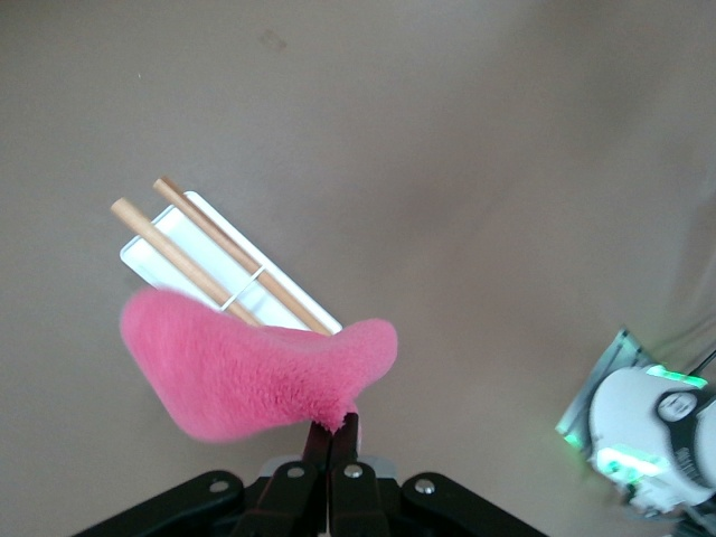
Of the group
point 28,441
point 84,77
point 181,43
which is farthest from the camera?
point 181,43

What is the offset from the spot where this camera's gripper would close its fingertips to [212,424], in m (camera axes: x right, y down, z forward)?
(-0.048, -0.003, 0.004)

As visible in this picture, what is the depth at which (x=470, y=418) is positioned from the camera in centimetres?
56.6

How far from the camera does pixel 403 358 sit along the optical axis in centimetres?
54.4

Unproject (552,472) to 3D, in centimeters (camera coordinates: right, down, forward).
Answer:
(26.5, 27.7, 59.7)

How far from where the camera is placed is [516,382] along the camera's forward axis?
23.33 inches

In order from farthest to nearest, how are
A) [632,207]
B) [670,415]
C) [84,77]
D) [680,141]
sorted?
[680,141] → [632,207] → [670,415] → [84,77]

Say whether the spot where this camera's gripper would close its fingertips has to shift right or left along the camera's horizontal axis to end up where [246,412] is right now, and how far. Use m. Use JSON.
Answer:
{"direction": "left", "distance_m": 0.032}

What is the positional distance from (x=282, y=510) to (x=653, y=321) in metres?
0.759

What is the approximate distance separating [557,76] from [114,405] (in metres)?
0.748

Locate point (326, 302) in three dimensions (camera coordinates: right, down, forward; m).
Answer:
(-0.042, 0.035, 0.520)

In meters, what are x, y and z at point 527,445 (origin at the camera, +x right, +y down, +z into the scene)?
(0.227, 0.236, 0.589)

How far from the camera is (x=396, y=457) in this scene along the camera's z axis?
1.737ft

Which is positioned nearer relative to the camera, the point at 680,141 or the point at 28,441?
the point at 28,441

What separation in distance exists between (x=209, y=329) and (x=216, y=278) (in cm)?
32.7

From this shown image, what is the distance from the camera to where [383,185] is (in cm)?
55.8

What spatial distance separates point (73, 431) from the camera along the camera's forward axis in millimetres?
428

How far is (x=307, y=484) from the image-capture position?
112 mm

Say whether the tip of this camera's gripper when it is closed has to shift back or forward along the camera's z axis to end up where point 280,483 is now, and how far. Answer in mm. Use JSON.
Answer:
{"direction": "back", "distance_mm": 52}

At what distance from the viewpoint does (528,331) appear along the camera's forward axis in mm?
606

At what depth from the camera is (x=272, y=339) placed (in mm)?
163

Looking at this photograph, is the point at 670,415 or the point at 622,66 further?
the point at 622,66

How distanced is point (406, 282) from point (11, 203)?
434 mm

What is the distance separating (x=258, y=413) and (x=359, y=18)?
57.0cm

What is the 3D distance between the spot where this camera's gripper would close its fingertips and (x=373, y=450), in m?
0.387

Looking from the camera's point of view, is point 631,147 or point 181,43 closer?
point 181,43

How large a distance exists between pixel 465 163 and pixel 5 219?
1.763 feet
